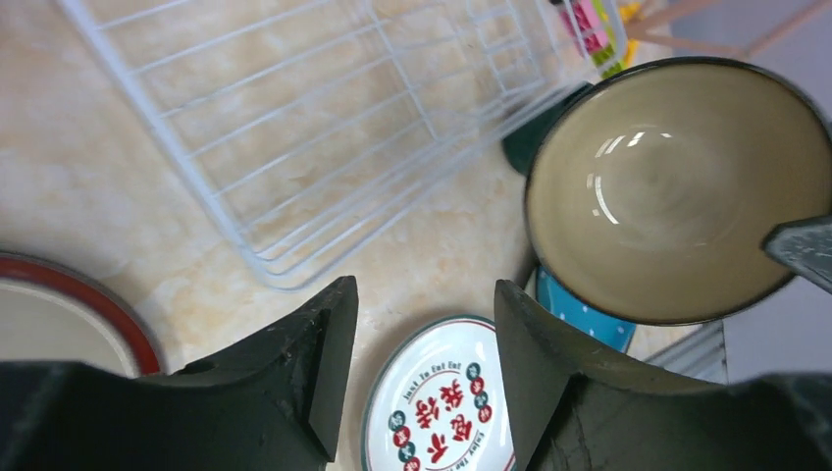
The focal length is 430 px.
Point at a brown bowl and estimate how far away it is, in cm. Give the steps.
Position in the image: (683, 161)
Edge pixels: (678, 58), (678, 323)
Size in pixels = 323 − 58 = 265 px
Physical size ≈ 12.6 cm
Distance from the camera = focal length × physical size / size in pixels = 430 × 12.6 / 265 = 20.4 cm
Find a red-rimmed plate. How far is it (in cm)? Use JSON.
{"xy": [68, 321], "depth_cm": 25.7}
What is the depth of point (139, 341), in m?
0.27
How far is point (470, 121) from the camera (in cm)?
44.8
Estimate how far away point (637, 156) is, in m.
0.22
